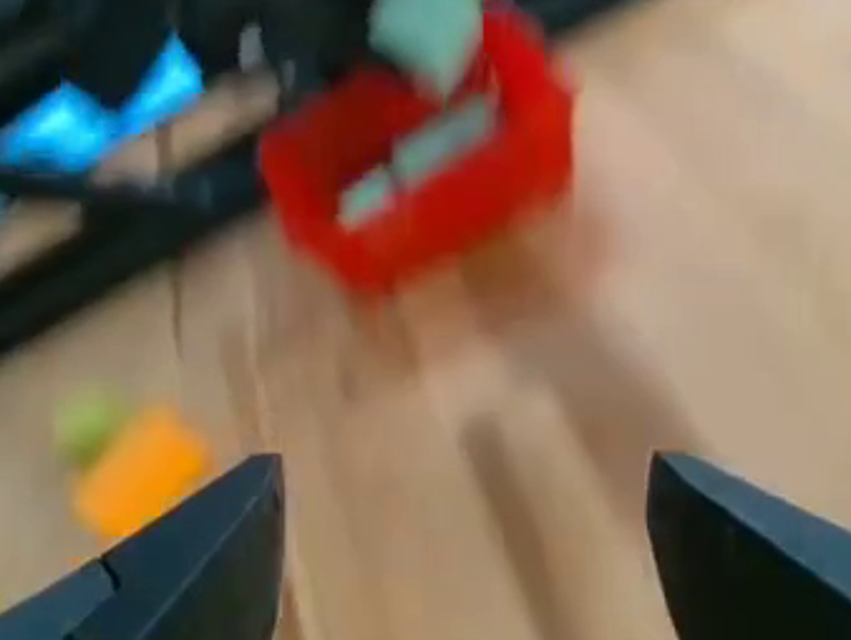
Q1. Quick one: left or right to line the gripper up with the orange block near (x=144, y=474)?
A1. left

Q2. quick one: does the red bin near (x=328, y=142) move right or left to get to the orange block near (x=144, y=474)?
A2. left

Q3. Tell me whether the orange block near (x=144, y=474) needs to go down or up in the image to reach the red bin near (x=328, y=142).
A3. up

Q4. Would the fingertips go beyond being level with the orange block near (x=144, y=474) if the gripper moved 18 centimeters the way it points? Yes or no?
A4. no

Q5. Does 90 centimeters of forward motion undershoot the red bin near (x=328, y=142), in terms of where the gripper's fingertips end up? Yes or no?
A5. no

